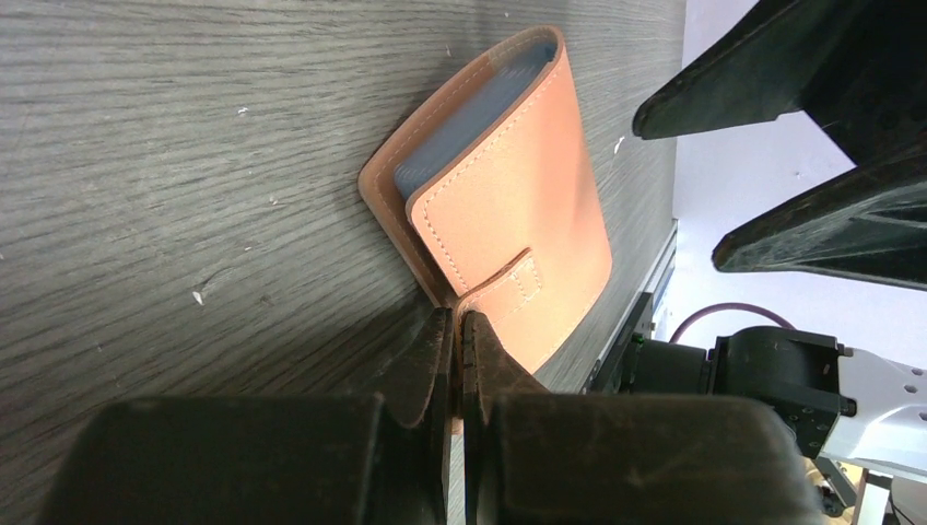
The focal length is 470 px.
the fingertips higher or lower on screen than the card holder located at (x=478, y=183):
lower
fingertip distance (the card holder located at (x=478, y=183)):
1.9 in
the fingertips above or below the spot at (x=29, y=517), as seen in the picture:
above
